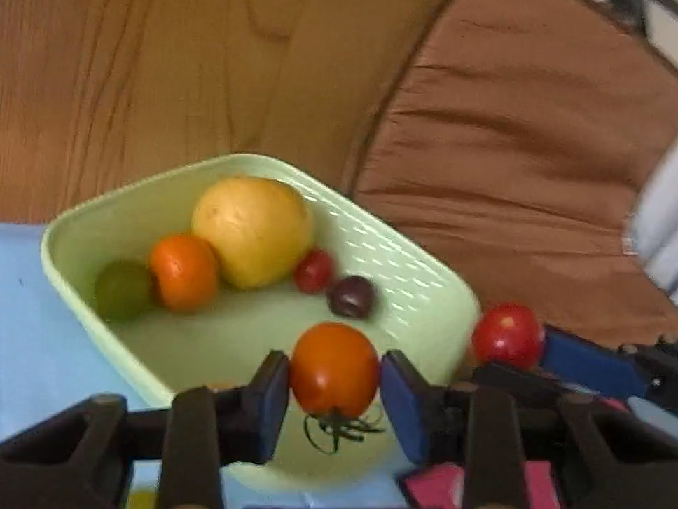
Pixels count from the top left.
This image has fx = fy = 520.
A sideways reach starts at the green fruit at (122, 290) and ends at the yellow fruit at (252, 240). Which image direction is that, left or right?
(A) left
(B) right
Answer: B
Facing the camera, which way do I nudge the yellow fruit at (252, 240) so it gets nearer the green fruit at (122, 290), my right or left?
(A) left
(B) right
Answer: B
